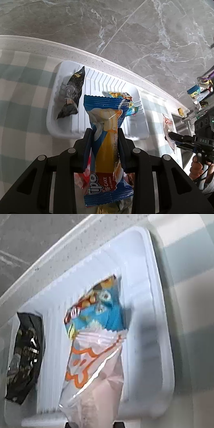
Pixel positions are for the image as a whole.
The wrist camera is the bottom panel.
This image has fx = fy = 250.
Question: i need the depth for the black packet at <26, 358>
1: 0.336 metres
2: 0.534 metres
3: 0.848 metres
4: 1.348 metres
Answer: 1

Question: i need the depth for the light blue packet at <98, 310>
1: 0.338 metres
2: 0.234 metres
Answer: 2

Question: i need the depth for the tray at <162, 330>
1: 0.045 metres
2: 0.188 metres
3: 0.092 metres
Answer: 2

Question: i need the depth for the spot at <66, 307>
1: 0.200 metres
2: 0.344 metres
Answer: 2

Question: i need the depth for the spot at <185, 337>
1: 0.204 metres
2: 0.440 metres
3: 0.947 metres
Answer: 1

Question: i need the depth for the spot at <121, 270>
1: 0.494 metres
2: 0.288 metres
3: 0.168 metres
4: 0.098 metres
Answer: 2

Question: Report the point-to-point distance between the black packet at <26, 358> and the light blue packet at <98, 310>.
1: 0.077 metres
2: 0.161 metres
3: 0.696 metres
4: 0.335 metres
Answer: 2

